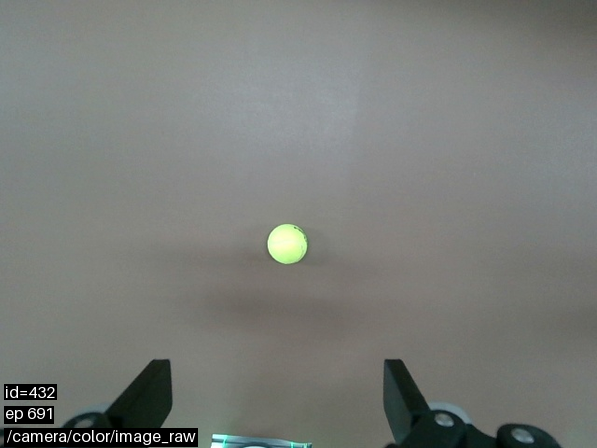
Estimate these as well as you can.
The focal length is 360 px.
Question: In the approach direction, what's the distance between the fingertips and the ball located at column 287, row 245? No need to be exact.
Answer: 0.42 metres.

